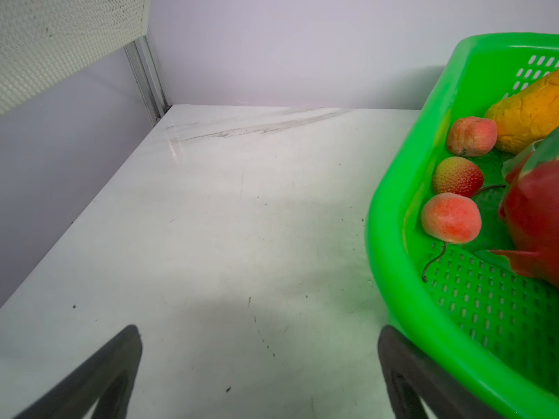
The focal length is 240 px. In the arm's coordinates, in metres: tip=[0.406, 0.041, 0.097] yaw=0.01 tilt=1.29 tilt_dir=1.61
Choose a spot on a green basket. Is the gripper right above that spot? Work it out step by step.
Green basket: at (493, 323)
Spot straight below the gripper: (269, 392)
Offset right in the picture ≈ 0.153 m
Offset up in the picture ≈ 0.030 m
Picture right, in the arm's axes = (cos(yaw), sin(yaw)) = (cos(0.01), sin(0.01)) = (1.000, 0.010)
Picture up, in the arm's axes = (-sin(yaw), cos(yaw)) = (-0.010, 1.000)
Move = offset right × picture right + offset up × picture up = 0.153 × (1.000, 0.010) + 0.030 × (-0.010, 1.000) = (0.153, 0.032) m
New position = tip + move = (0.406, 0.041) + (0.153, 0.032) = (0.559, 0.073) m
Distance to move = √(0.153² + 0.032²) = 0.156 m
Lined up (within 0.02 m)? 0.156 ≥ 0.02, so no
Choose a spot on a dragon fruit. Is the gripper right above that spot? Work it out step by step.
Dragon fruit: at (543, 213)
Spot straight below the gripper: (269, 392)
Offset right in the picture ≈ 0.181 m
Offset up in the picture ≈ 0.072 m
Picture right, in the arm's axes = (cos(yaw), sin(yaw)) = (cos(0.01), sin(0.01)) = (1.000, 0.010)
Picture up, in the arm's axes = (-sin(yaw), cos(yaw)) = (-0.010, 1.000)
Move = offset right × picture right + offset up × picture up = 0.181 × (1.000, 0.010) + 0.072 × (-0.010, 1.000) = (0.180, 0.074) m
New position = tip + move = (0.406, 0.041) + (0.180, 0.074) = (0.586, 0.115) m
Distance to move = √(0.180² + 0.074²) = 0.195 m
Lined up (within 0.02 m)? 0.195 ≥ 0.02, so no
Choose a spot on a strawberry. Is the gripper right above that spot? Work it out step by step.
Strawberry: at (458, 176)
Spot straight below the gripper: (269, 392)
Offset right in the picture ≈ 0.178 m
Offset up in the picture ≈ 0.138 m
Picture right, in the arm's axes = (cos(yaw), sin(yaw)) = (cos(0.01), sin(0.01)) = (1.000, 0.010)
Picture up, in the arm's axes = (-sin(yaw), cos(yaw)) = (-0.010, 1.000)
Move = offset right × picture right + offset up × picture up = 0.178 × (1.000, 0.010) + 0.138 × (-0.010, 1.000) = (0.177, 0.140) m
New position = tip + move = (0.406, 0.041) + (0.177, 0.140) = (0.583, 0.181) m
Distance to move = √(0.177² + 0.140²) = 0.226 m
Lined up (within 0.02 m)? 0.226 ≥ 0.02, so no
